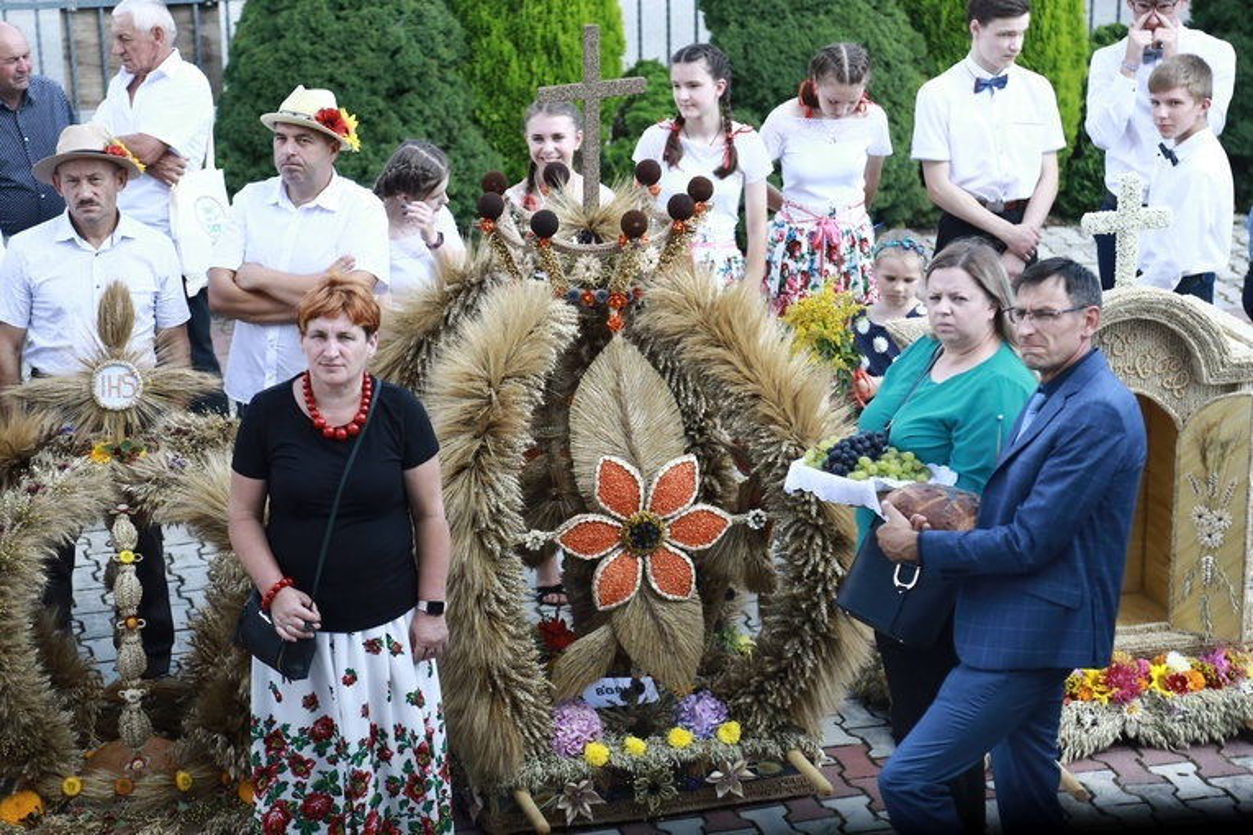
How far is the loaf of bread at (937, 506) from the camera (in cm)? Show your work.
Edges: (885, 497), (977, 516)
Physical span ≈ 22.5 cm
Apparent span = sqrt((977 - 885)^2 + (516 - 497)^2) = 94 px
Focal length ≈ 1620 px
Depth = focal length * physical span / apparent span = 1620 * 22.5 / 94 = 387.8 cm
